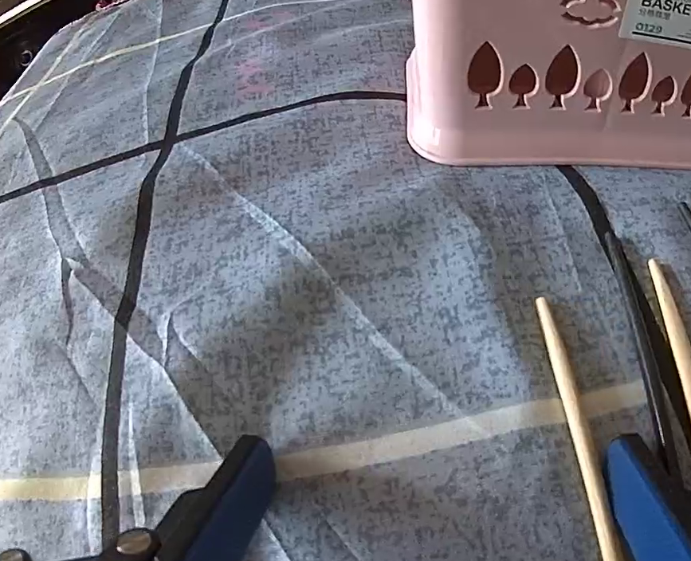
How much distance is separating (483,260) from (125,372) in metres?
0.11

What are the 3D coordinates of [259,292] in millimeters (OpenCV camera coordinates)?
(-26, 3, 148)

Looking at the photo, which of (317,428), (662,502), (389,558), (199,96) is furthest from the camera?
(199,96)

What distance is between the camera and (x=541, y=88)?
0.498ft

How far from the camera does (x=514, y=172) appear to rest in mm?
168

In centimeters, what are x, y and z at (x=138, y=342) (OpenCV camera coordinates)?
(-6.6, 1.8, 14.4)

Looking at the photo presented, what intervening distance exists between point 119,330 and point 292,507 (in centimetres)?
8.2

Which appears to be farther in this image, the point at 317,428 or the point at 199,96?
the point at 199,96

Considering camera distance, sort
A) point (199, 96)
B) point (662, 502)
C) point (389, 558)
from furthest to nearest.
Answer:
point (199, 96) → point (389, 558) → point (662, 502)

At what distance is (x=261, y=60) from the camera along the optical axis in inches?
9.67

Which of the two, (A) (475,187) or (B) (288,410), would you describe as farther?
(A) (475,187)

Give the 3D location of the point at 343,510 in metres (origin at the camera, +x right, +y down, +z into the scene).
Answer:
(-0.002, 0.053, 0.106)

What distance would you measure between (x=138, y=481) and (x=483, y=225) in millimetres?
128

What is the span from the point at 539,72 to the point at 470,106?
27 mm

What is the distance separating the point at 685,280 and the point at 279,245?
0.429 feet

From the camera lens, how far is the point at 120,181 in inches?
7.84

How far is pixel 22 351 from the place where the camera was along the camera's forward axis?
152 mm

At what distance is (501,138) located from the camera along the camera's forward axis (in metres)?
0.17

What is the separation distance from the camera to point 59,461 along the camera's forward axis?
12.4cm

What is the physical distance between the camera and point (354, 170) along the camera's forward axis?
0.18 metres

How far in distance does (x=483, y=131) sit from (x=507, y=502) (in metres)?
0.13

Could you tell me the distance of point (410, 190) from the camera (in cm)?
16.5

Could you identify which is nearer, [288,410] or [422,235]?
[288,410]
